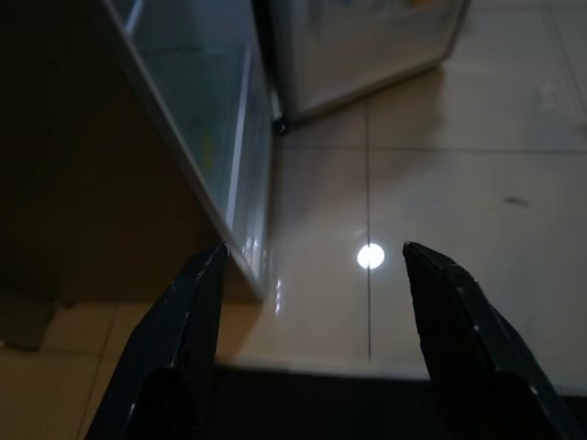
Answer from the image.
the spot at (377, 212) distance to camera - 0.894 m
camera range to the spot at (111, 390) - 0.062 m
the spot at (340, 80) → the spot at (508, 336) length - 0.902 m
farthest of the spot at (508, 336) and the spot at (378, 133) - the spot at (378, 133)
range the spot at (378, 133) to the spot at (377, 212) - 0.236 m
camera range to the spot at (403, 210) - 0.892 m
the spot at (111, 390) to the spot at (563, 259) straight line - 0.984 m
